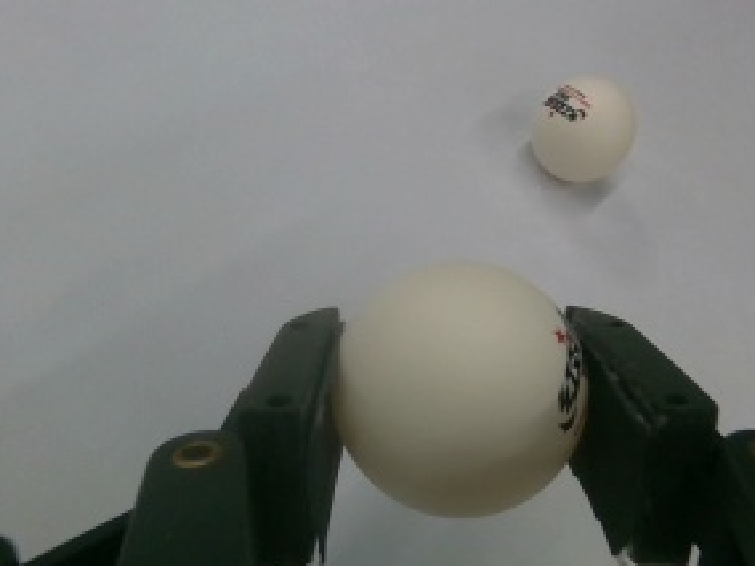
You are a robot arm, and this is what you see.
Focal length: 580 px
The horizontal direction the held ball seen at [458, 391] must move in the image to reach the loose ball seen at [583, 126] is right.
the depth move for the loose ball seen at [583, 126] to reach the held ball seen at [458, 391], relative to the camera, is closer
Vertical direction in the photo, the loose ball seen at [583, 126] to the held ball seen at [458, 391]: down.
